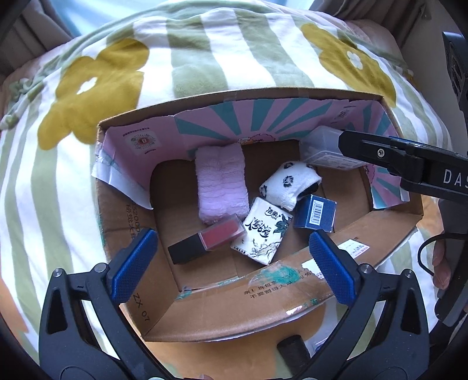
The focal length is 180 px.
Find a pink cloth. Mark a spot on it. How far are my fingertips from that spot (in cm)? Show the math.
Where the fingertips would meet: at (234, 226), depth ≈ 13.1 cm
Pink cloth: at (223, 195), depth ≈ 17.5 cm
Forward = object depth - fingertip depth = 17.5 - 13.1 = 4.4 cm
Right of the fingertips ≈ -1.0 cm
Down from the fingertips ≈ -1.9 cm
Straight-line distance = √(forward² + right² + down²) = √(4.4² + (-1.0)² + (-1.9)²) = 4.9 cm
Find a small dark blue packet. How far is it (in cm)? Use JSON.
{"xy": [314, 211], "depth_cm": 18.2}
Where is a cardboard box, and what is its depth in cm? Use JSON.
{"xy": [221, 294], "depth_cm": 14.3}
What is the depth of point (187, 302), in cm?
13.8
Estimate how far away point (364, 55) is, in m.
0.296
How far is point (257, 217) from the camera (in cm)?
18.5
